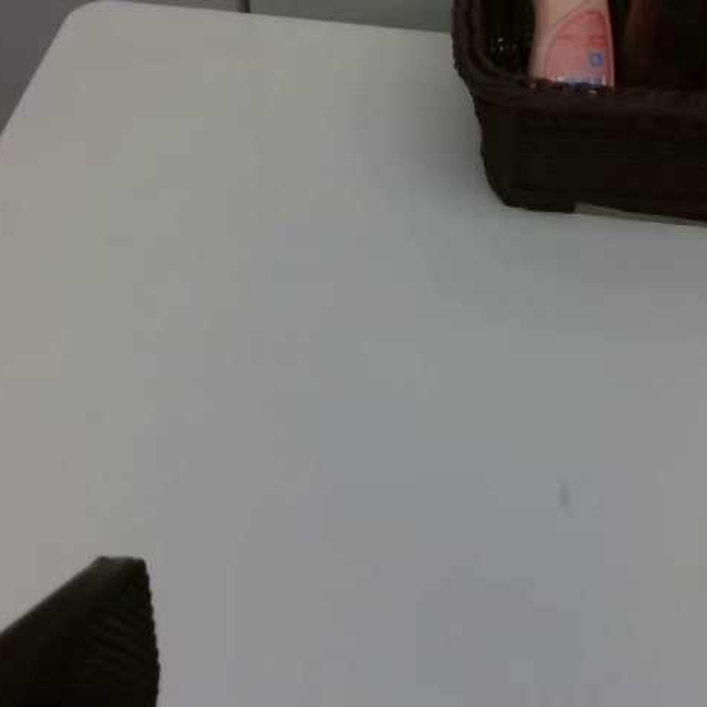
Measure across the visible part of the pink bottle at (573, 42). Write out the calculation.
Physical size ≈ 4.8 cm
Edge pixels: (533, 42), (611, 42)
Size in pixels = 611 − 533 = 78 px
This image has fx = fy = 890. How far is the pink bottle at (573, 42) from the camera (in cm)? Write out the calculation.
Depth = focal length × physical size ÷ size in pixels = 890 × 4.8 ÷ 78 = 54.8 cm
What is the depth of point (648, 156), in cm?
49.8
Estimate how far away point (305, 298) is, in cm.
48.9
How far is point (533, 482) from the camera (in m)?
0.425
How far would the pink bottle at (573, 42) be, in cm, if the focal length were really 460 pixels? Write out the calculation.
Depth = focal length × physical size ÷ size in pixels = 460 × 4.8 ÷ 78 = 28.3 cm
